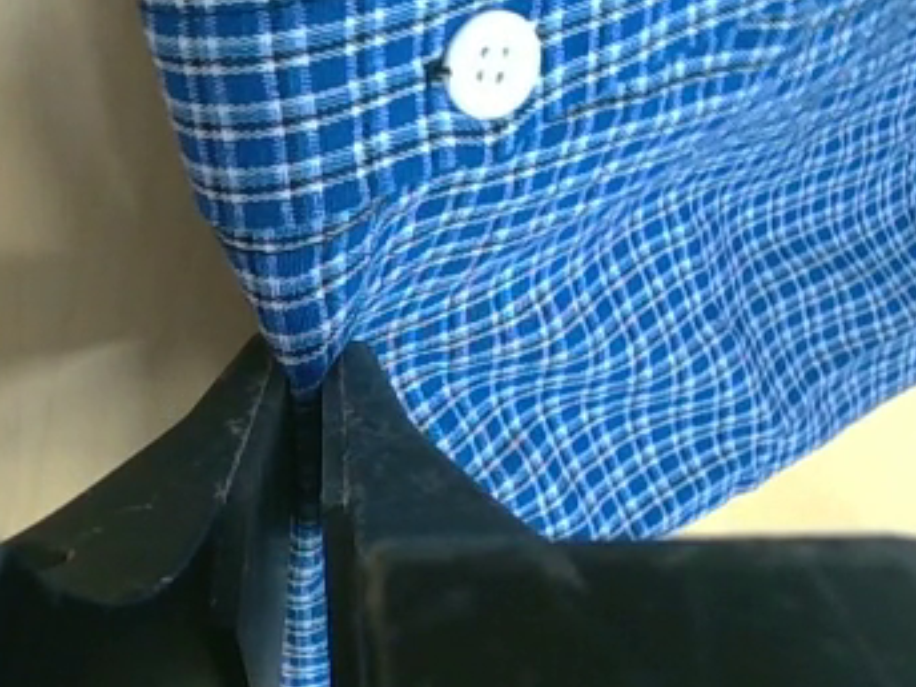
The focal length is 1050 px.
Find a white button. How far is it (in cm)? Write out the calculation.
Pixel: (496, 62)
Edges: (491, 11), (491, 121)
Apparent size = 121 − 11 = 110 px
Actual size ≈ 1.5 cm
Distance from the camera = focal length × actual size / apparent size = 1050 × 1.5 / 110 = 14.3 cm
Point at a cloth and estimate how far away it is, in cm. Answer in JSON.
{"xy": [291, 358], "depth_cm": 13.5}
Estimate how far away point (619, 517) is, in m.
0.209
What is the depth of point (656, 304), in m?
0.199
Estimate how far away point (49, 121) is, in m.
0.136
